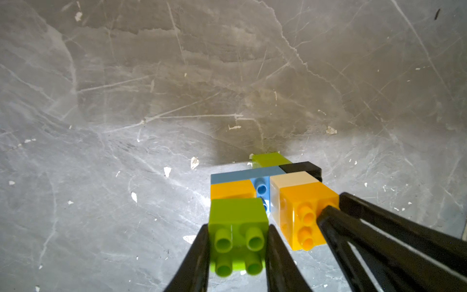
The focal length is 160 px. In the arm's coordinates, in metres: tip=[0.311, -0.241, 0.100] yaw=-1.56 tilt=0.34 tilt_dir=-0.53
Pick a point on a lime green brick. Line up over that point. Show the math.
Lime green brick: at (239, 225)
Spot straight below the gripper: (235, 234)
Gap right in the picture ≈ 0.000 m
Gap up in the picture ≈ 0.012 m
Picture right, in the arm's axes = (cos(yaw), sin(yaw)) = (cos(-1.56), sin(-1.56)) = (0.011, -1.000)
Picture up, in the arm's axes = (-sin(yaw), cos(yaw)) = (1.000, 0.011)
Move = gap right * picture right + gap up * picture up = 0.000 * (0.011, -1.000) + 0.012 * (1.000, 0.011) = (0.012, 0.000) m
Target = tip + move = (0.311, -0.241) + (0.012, 0.000) = (0.323, -0.241) m
Distance to move = sqrt(0.012^2 + 0.000^2) = 0.012 m
Lined up already (within 0.02 m)? 0.012 < 0.02, so yes
